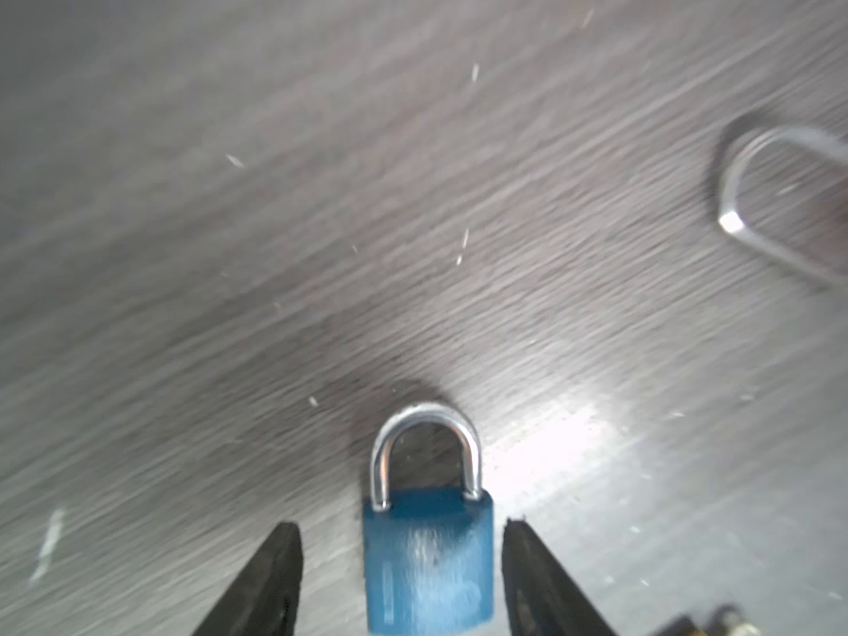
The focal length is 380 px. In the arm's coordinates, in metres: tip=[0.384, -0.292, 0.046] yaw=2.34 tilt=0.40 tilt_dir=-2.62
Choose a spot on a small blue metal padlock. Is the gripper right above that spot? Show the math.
Small blue metal padlock: at (429, 565)
Spot straight below the gripper: (391, 526)
Offset right in the image ~ 0.011 m
Offset up in the image ~ -0.012 m
Image right, in the arm's axes = (cos(yaw), sin(yaw)) = (cos(2.34), sin(2.34)) = (-0.696, 0.718)
Image up, in the arm's axes = (-sin(yaw), cos(yaw)) = (-0.718, -0.696)
Move = offset right * image right + offset up * image up = 0.011 * (-0.696, 0.718) + (-0.012) * (-0.718, -0.696) = (0.001, 0.016) m
Target = tip + move = (0.384, -0.292) + (0.001, 0.016) = (0.385, -0.276) m
Distance to move = sqrt(0.001**2 + 0.016**2) = 0.016 m
Lined up (within 0.02 m)? 0.016 < 0.02, so yes
